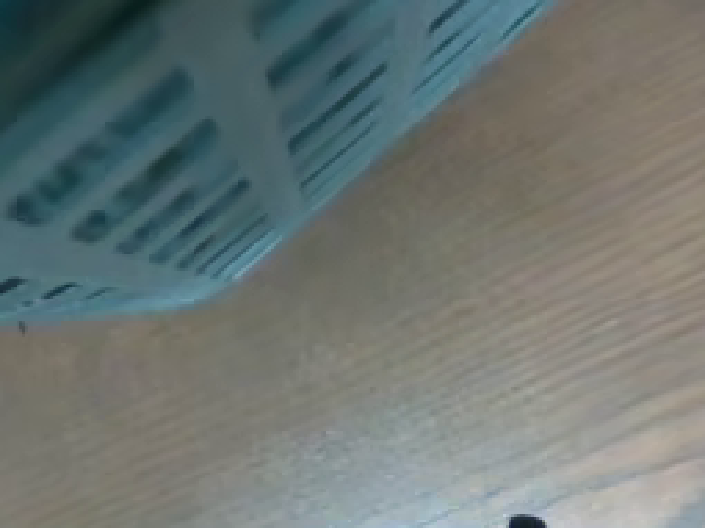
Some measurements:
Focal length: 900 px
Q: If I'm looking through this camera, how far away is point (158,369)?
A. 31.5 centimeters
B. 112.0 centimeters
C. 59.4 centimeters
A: A.
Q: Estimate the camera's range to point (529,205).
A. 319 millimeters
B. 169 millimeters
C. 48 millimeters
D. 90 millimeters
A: A.
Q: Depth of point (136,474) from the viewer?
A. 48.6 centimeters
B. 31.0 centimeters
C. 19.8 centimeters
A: B.
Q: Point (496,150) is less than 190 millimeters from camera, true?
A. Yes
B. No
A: B.
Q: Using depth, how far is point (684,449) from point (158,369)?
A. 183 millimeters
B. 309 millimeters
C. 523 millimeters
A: A.
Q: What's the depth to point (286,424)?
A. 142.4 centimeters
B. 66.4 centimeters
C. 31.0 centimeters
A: C.
